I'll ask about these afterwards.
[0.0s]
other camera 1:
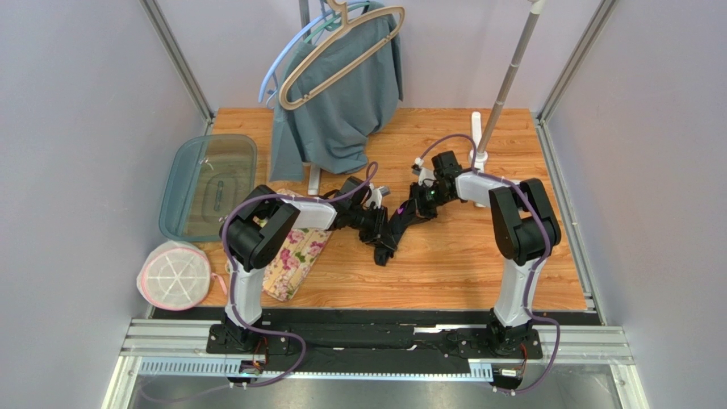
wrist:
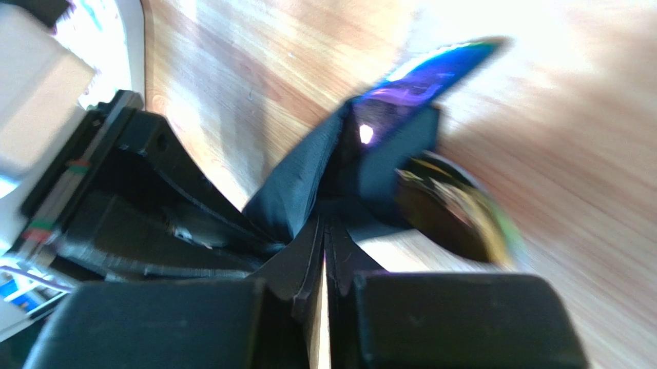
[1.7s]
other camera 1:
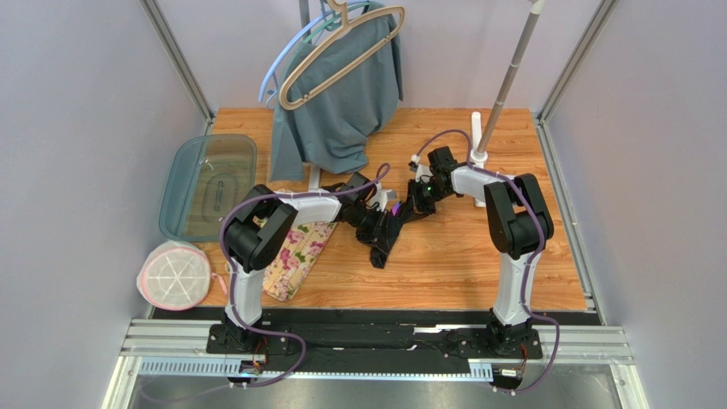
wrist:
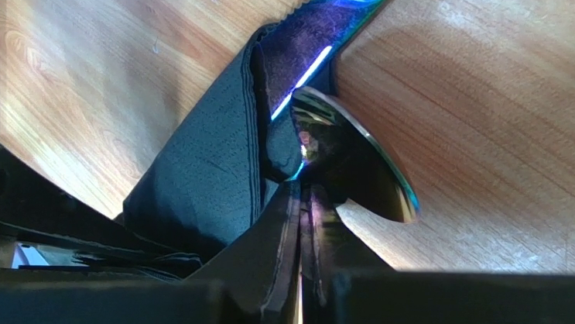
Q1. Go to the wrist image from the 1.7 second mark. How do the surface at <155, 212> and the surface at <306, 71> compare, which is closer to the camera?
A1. surface at <306, 71>

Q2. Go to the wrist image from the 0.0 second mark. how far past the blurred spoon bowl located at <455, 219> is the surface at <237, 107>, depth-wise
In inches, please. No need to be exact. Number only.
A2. 3

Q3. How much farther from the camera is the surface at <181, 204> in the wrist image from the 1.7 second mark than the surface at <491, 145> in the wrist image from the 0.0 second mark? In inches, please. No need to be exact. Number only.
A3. 4

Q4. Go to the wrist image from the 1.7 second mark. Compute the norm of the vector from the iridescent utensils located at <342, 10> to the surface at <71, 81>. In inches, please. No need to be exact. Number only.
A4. 7

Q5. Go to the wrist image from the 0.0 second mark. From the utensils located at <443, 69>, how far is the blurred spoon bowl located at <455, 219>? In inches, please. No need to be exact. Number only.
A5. 2

